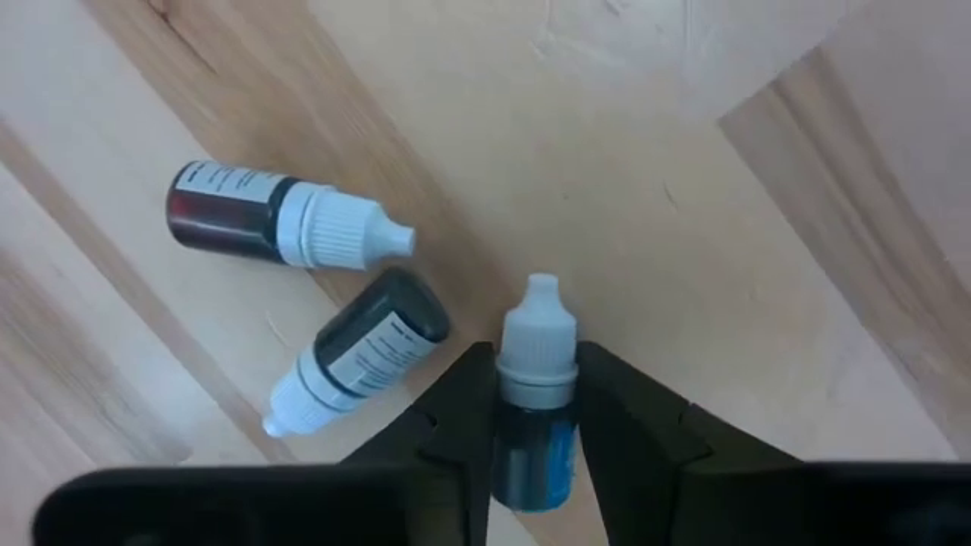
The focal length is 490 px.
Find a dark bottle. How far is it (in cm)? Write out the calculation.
Location: (383, 334)
Edge pixels: (321, 330), (376, 392)
Apparent size = sqrt((376 - 321)**2 + (392 - 330)**2) = 83 px
Actual size ~ 1.8 cm
Distance from the camera = focal length * actual size / apparent size = 490 * 1.8 / 83 = 10.6 cm
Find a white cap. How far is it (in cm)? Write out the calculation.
Location: (537, 355)
Edge pixels: (537, 273), (537, 408)
Apparent size = 408 - 273 = 135 px
Actual size ~ 2.7 cm
Distance from the camera = focal length * actual size / apparent size = 490 * 2.7 / 135 = 9.8 cm
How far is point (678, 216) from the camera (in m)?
0.102
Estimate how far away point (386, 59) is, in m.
0.103
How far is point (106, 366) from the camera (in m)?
0.128
